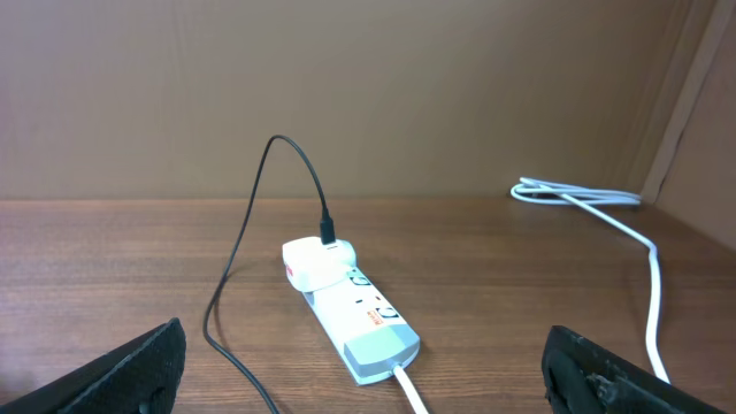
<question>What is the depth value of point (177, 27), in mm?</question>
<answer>I'd estimate 528 millimeters.</answer>
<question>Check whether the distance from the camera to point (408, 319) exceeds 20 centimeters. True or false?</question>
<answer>True.</answer>
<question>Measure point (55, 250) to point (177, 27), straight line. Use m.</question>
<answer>About 0.343 meters, straight-line.</answer>
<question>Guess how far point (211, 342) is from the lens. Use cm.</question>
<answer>34.2 centimeters from the camera.</answer>
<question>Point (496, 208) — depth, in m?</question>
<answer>I'd estimate 0.627 meters.</answer>
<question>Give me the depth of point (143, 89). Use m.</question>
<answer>That's 0.561 meters.</answer>
